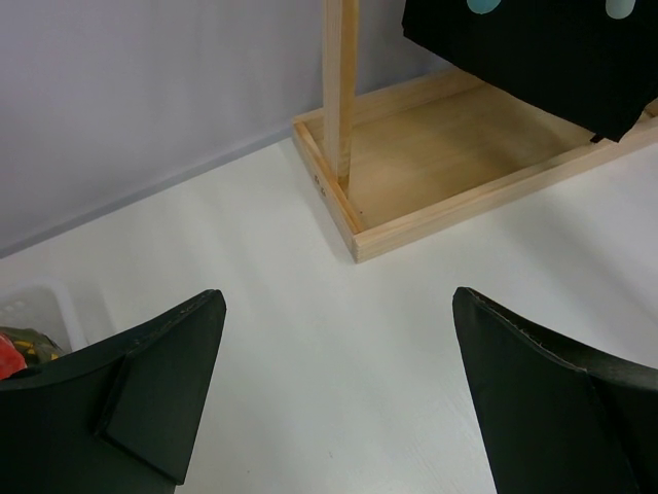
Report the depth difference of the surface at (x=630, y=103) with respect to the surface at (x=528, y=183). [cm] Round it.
approx. -14 centimetres
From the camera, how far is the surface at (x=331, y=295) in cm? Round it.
approx. 50 centimetres
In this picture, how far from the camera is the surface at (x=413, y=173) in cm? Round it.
approx. 59 centimetres
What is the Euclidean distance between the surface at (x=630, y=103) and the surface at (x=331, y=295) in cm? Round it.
approx. 38 centimetres
